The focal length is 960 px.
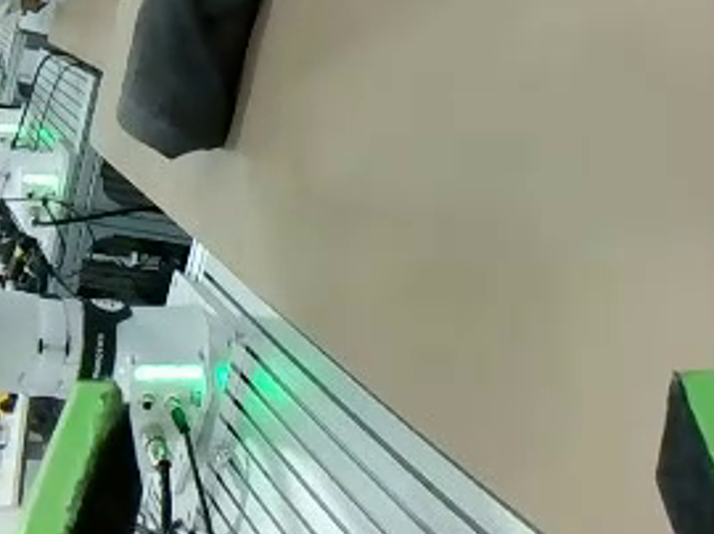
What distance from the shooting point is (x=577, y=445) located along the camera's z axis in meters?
0.349

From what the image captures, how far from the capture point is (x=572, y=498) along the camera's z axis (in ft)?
1.140

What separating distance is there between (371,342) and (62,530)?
38.1cm

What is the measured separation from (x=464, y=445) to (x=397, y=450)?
0.321 metres

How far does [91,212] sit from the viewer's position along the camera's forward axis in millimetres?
1999

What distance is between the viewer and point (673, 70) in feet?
1.078

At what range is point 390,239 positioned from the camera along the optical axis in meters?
0.487

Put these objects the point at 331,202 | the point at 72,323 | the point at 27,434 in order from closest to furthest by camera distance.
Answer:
the point at 331,202 → the point at 72,323 → the point at 27,434

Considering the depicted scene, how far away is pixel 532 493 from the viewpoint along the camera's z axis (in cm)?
36.6

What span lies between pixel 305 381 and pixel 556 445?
528mm

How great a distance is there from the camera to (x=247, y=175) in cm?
67.1

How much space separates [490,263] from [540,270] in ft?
0.114

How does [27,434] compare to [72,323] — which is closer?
[72,323]

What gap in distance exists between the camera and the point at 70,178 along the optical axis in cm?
199.9

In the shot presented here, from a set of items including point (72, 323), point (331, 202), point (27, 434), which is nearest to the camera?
point (331, 202)

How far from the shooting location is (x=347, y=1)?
0.569 metres

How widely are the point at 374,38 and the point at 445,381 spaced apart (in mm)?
212

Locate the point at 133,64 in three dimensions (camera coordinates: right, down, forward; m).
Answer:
(-0.168, -0.147, 0.690)

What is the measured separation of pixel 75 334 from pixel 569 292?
2.401 ft

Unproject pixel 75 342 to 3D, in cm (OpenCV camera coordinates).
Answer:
(-29.7, 8.3, 98.5)

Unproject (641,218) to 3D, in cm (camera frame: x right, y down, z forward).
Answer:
(10.2, -1.6, 33.5)
